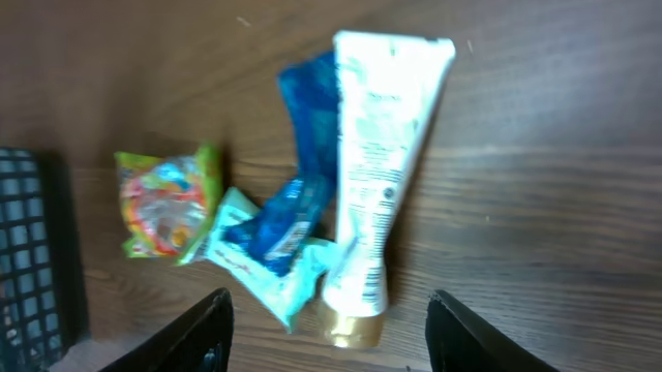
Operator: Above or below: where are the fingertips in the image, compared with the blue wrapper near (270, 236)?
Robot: below
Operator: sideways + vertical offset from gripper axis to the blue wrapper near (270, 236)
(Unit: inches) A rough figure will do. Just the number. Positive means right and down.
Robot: -2, 3
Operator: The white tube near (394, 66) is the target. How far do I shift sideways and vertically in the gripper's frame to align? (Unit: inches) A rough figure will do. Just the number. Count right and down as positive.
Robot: 2, -2
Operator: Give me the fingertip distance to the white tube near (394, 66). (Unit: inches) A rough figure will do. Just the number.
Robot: 7
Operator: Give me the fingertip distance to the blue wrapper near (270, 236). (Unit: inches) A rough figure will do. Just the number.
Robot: 6
